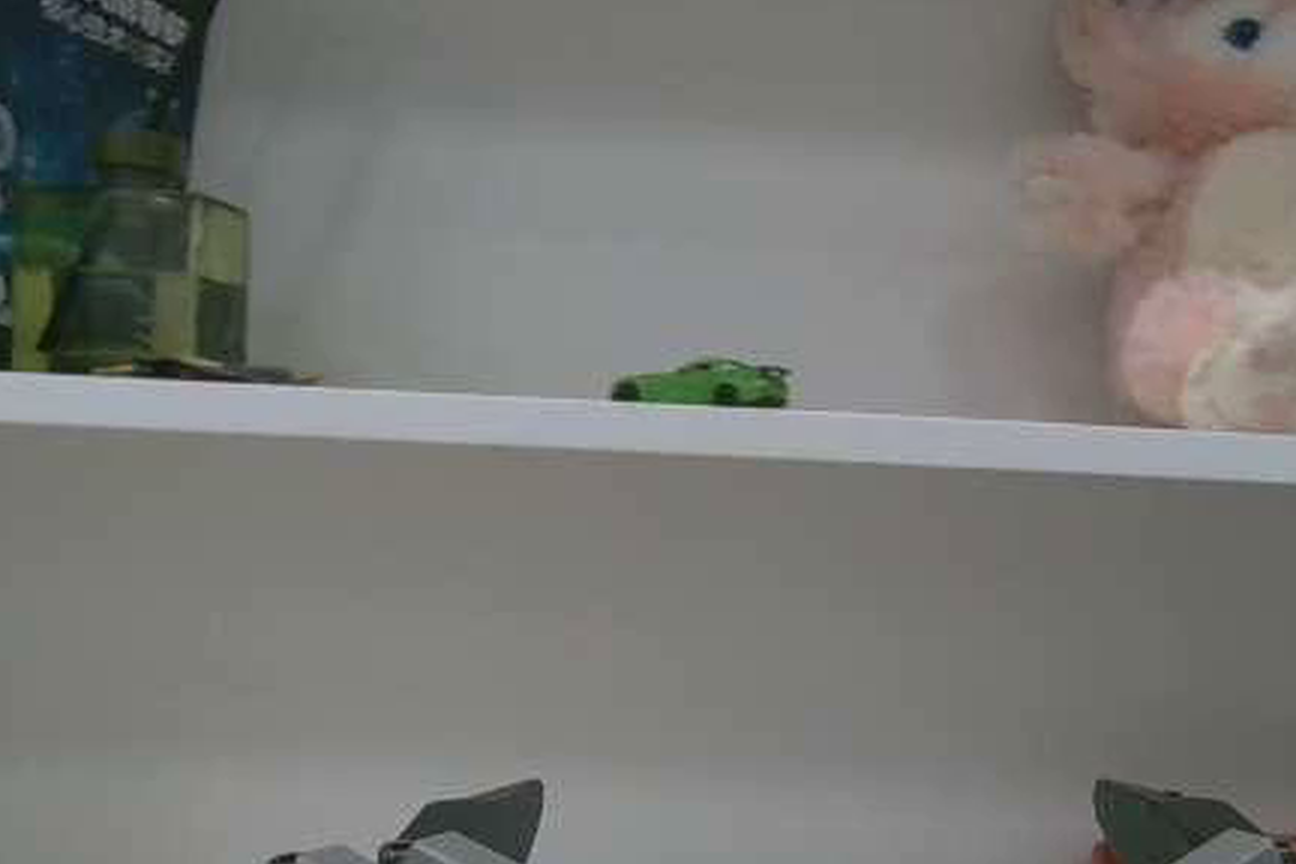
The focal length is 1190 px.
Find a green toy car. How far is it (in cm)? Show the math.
Pixel: (706, 382)
Endpoints: (616, 382), (787, 382)
Size in the image = 787 - 616 = 171 px
Physical size ≈ 7.8 cm
Depth = focal length * physical size / size in the image = 1190 * 7.8 / 171 = 54.3 cm
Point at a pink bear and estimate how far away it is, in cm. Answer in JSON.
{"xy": [1252, 217], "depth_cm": 55.7}
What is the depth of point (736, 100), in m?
0.661
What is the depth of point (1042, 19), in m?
0.663
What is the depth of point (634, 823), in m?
0.688
